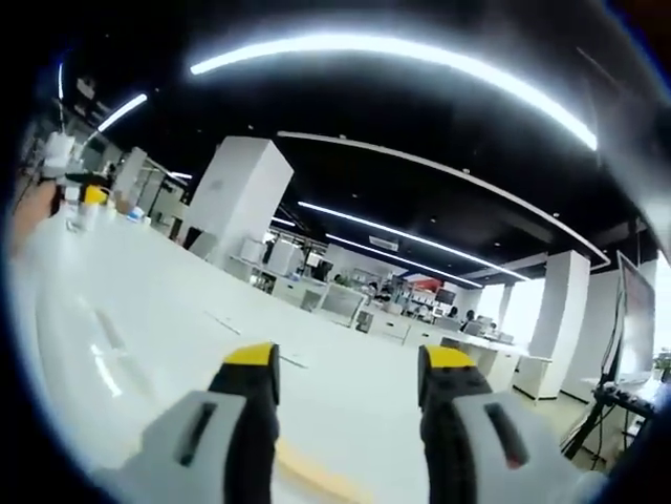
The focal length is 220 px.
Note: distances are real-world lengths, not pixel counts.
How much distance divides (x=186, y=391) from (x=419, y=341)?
2348mm

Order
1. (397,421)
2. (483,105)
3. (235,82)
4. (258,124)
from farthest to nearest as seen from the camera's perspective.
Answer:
(258,124) > (235,82) > (483,105) > (397,421)

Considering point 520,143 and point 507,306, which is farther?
point 507,306

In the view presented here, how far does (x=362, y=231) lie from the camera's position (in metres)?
4.872

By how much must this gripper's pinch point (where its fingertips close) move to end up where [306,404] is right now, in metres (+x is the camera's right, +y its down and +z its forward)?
(-0.073, 0.175, 0.143)

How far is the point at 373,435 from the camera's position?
0.761 ft

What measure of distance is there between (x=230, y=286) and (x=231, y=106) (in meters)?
3.233

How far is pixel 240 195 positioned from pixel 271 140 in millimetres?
1091

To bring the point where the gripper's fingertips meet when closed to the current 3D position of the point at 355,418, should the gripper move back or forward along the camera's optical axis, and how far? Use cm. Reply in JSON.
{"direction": "forward", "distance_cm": 14.3}

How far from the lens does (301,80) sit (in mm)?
1968

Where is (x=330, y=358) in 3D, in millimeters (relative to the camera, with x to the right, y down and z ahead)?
(-43, 273, 519)

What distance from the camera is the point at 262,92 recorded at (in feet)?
7.354

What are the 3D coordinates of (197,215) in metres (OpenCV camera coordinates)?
(-2.370, -0.574, 2.877)

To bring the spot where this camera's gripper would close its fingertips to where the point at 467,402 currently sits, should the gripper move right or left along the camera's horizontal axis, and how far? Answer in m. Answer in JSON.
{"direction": "right", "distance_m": 0.030}

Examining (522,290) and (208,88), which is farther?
(522,290)

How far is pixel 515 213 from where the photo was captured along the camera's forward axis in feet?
9.059

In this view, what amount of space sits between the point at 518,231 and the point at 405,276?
2616mm

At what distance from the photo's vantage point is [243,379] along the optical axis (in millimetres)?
70

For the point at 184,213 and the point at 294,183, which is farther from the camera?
the point at 294,183

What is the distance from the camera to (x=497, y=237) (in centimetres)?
359.8

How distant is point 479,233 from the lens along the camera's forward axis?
3.751 m

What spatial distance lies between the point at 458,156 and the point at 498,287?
3.867m

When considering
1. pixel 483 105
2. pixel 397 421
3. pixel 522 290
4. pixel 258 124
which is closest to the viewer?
pixel 397 421

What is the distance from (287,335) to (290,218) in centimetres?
468.0

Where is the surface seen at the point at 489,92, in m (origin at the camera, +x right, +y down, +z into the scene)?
(1.323, -1.487, 1.329)

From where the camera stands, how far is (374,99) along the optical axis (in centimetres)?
201.8

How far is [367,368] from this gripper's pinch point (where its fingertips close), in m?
0.483
